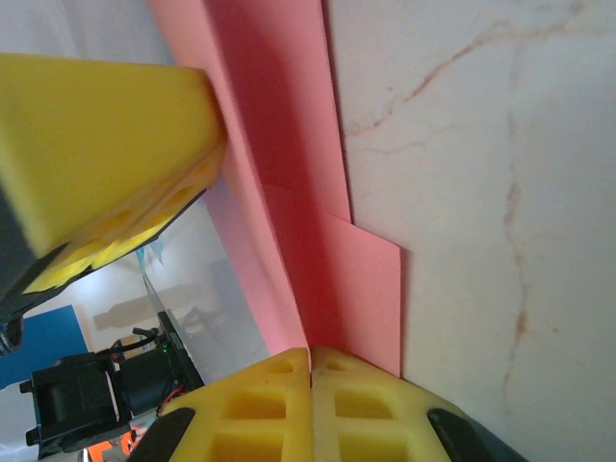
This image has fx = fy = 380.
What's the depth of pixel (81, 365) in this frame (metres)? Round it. roughly 0.39 m
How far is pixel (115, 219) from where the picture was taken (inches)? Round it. roughly 3 in
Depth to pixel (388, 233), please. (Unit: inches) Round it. roughly 3 in
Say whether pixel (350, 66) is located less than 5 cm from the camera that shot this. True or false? false
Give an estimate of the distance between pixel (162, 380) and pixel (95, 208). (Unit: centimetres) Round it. roughly 40 cm
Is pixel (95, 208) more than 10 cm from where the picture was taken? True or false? false
